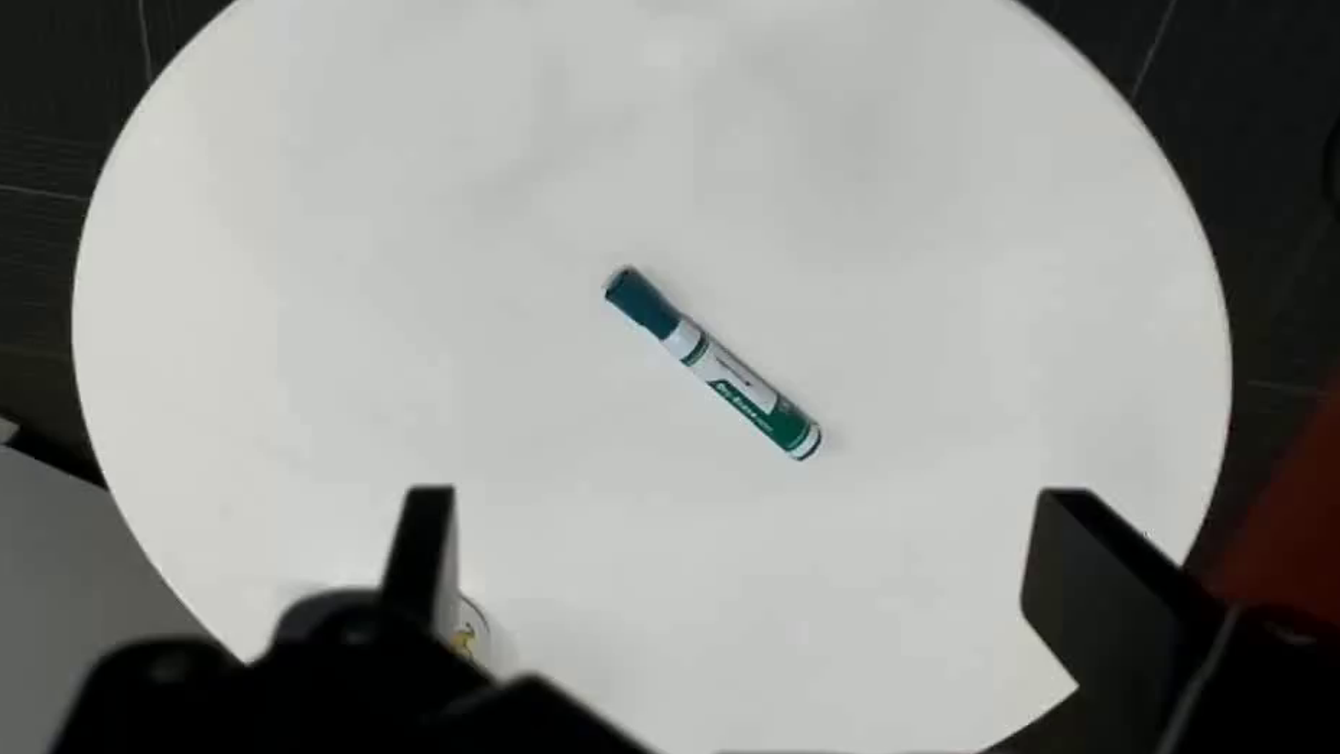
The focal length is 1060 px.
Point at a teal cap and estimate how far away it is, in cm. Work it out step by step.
Location: (630, 291)
Opposite edges: (614, 277), (670, 333)
Size in pixels = √((670 - 614)² + (333 - 277)²) = 79 px
True size ≈ 3.9 cm
Distance from the camera = focal length × true size / size in pixels = 1060 × 3.9 / 79 = 52.3 cm
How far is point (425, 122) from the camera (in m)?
0.476
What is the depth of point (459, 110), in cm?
47.0
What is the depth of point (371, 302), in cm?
53.4
